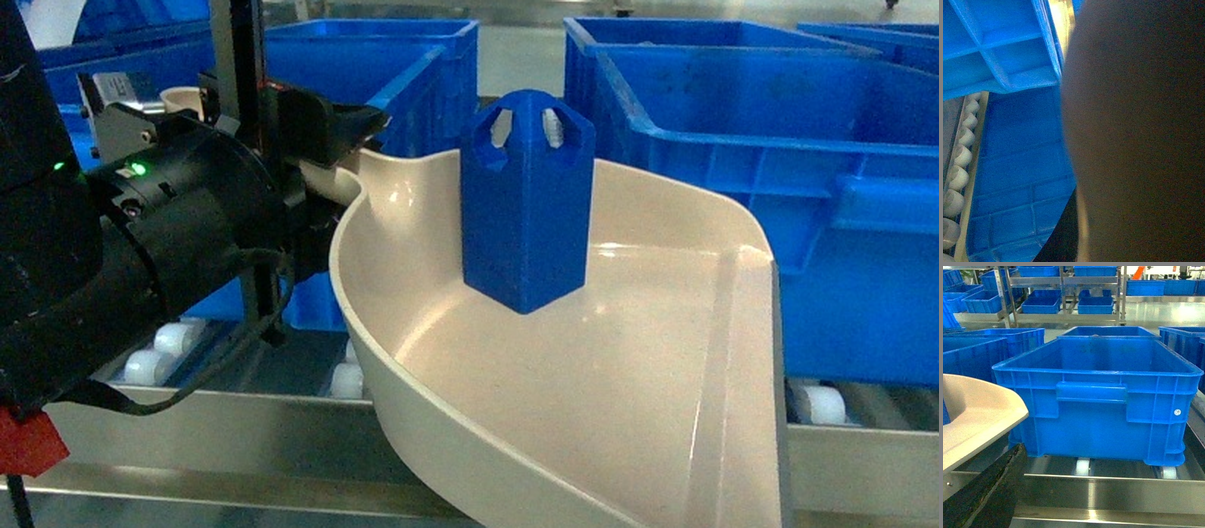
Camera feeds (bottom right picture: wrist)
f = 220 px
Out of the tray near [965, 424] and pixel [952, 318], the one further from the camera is pixel [952, 318].
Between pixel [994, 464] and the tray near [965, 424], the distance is 246 millimetres.
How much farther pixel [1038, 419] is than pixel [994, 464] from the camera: 273 millimetres.
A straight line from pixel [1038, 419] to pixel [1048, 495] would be 128 millimetres long.
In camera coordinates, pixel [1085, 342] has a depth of 719 millimetres.
